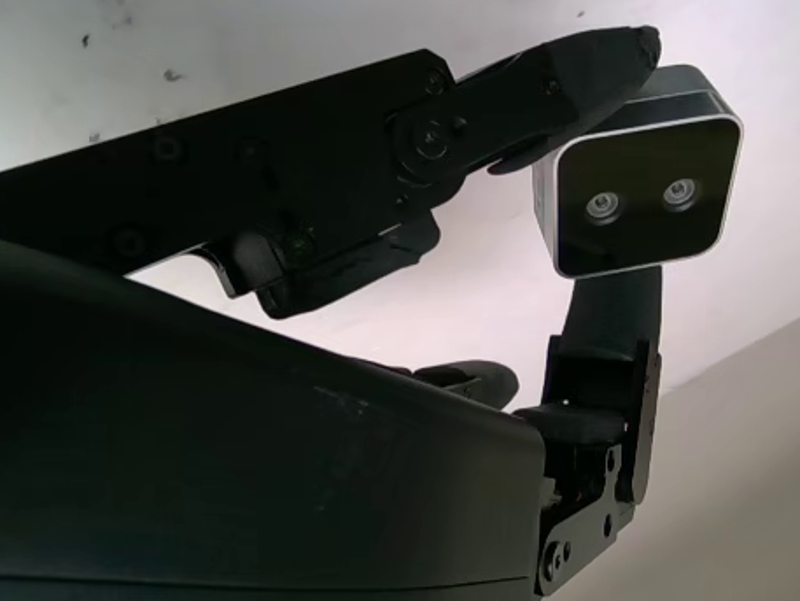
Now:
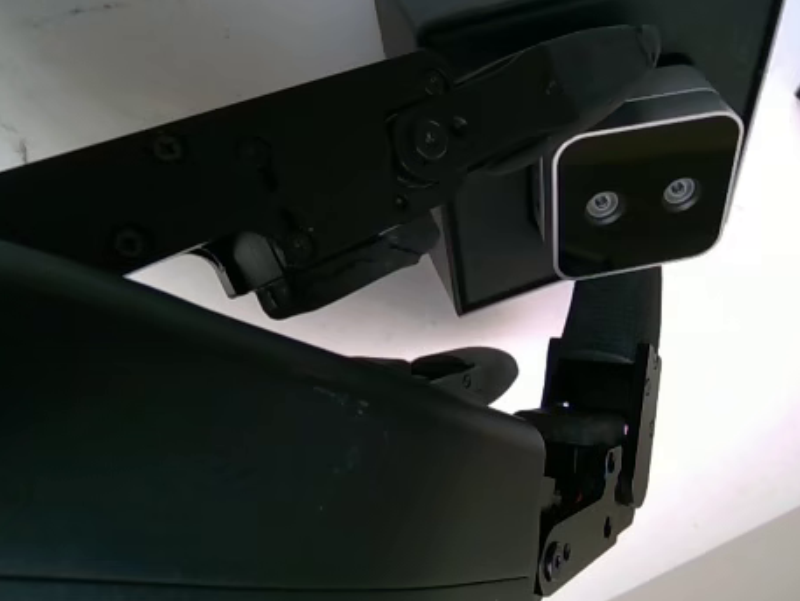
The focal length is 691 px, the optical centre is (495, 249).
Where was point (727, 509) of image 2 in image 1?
[697, 334]
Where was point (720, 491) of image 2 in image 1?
[694, 312]
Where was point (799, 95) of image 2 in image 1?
out of view
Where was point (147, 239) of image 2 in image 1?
on the gripper
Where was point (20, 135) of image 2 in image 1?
out of view
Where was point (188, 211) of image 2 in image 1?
on the gripper
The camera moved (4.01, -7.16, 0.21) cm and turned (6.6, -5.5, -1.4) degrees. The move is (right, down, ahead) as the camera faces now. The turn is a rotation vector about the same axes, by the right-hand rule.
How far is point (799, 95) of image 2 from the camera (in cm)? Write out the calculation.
Same point in image 1: out of view, so can't triangulate
Depth by eye ~ 24.2 cm
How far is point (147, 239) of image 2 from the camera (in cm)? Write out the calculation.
Same point in image 1: it moves with the camera, so can't triangulate
Depth by eye ~ 7.4 cm
